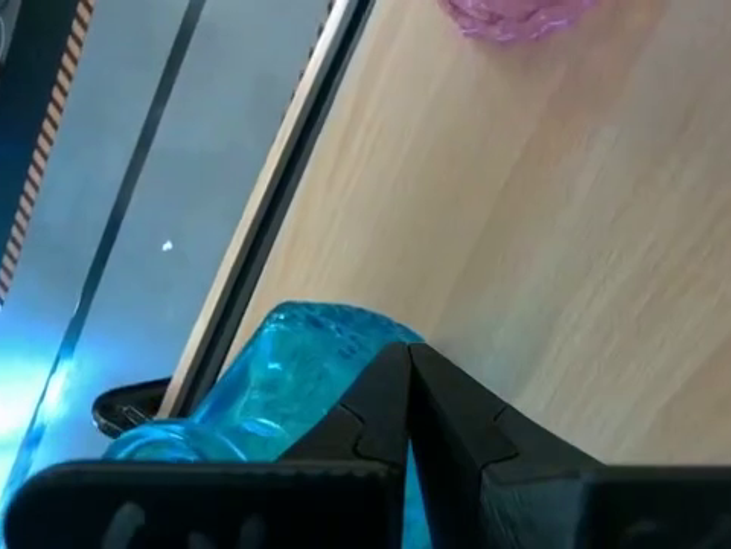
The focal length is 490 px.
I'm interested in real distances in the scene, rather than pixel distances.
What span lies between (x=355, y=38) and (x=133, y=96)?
1.691 metres

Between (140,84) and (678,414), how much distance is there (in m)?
1.854

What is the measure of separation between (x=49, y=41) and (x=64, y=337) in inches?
45.33

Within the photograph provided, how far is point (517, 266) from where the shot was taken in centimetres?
18.1

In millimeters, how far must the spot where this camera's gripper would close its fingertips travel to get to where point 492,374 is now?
85

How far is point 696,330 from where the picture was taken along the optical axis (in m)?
0.154

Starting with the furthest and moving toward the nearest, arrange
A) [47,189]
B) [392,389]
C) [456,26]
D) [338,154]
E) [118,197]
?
1. [47,189]
2. [118,197]
3. [338,154]
4. [456,26]
5. [392,389]

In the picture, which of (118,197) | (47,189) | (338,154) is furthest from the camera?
(47,189)

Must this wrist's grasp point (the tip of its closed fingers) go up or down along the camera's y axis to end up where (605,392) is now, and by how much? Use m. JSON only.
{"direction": "down", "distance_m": 0.020}

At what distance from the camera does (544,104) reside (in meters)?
0.178

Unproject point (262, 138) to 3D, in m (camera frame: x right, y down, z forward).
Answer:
(-0.292, -0.387, 1.403)

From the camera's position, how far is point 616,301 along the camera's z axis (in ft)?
0.541

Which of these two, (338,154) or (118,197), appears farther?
(118,197)

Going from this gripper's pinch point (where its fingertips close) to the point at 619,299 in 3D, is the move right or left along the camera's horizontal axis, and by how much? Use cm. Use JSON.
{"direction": "right", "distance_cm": 7.5}

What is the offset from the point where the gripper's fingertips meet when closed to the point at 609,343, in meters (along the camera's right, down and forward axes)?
(0.072, 0.003, 0.056)

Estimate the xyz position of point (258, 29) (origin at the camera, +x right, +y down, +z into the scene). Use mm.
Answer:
(-310, -706, 1424)

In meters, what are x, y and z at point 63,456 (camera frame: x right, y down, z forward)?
(-1.118, 0.673, 1.805)

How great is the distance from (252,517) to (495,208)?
0.547 ft

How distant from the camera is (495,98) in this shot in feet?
0.613

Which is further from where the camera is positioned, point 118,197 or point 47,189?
point 47,189

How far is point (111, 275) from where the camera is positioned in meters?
1.691

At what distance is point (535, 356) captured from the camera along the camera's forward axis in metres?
0.177

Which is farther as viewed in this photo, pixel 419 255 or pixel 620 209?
pixel 419 255

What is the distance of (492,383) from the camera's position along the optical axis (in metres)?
0.184

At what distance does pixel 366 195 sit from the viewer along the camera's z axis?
0.212 metres

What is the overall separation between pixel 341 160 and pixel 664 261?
131mm

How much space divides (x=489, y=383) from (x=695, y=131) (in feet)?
0.355
